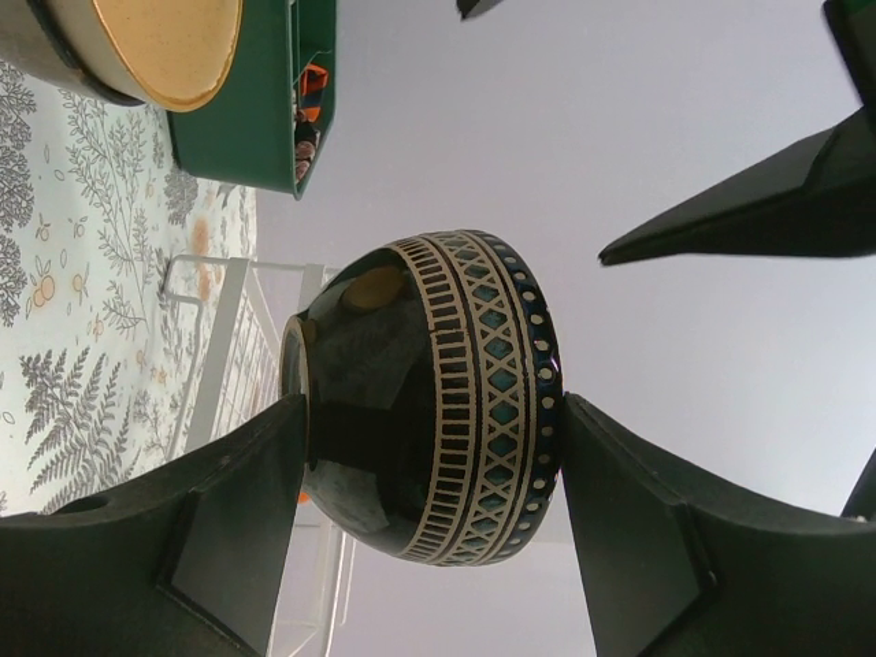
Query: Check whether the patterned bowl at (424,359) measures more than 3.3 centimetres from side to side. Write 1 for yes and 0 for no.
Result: 1
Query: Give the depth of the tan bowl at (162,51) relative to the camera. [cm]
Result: Approx. 18.6 centimetres.
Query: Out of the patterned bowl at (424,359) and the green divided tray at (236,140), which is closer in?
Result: The patterned bowl.
